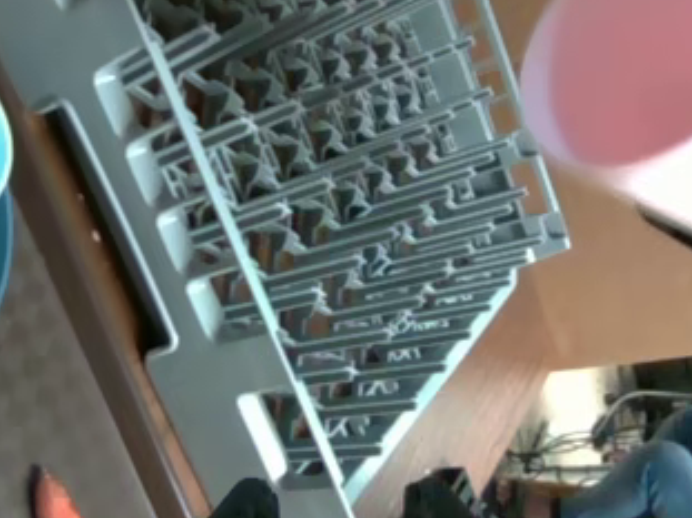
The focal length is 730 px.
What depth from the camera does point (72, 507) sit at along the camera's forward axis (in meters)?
0.355

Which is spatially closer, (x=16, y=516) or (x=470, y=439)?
(x=16, y=516)

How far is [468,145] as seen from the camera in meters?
0.789

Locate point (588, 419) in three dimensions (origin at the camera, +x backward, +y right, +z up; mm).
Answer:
(-2804, 935, -620)

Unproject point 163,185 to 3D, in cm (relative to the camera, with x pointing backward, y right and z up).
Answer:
(-38.6, -9.8, 3.9)

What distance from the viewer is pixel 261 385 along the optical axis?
39.4cm

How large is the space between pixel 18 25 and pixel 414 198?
1.290ft

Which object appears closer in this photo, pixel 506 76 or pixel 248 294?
pixel 248 294

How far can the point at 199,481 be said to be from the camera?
44.4 centimetres

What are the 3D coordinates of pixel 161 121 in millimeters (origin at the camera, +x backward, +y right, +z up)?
(-378, -97, 72)

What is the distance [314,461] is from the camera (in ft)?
1.366

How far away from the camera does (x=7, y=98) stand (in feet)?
1.264

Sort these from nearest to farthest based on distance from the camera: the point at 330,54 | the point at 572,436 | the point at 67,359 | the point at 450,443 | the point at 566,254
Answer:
1. the point at 67,359
2. the point at 330,54
3. the point at 450,443
4. the point at 566,254
5. the point at 572,436

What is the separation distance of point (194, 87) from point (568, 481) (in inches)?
69.44

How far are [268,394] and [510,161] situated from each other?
0.470 metres

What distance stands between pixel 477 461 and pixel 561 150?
60.1cm

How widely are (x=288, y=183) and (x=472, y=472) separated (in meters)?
0.368

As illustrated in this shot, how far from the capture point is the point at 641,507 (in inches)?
69.50

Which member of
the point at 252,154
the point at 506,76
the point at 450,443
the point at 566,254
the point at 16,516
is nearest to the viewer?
the point at 16,516

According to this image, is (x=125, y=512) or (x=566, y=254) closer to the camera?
(x=125, y=512)

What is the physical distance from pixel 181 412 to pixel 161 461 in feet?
0.108

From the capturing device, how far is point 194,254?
394 mm

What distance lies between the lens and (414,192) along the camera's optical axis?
0.689m
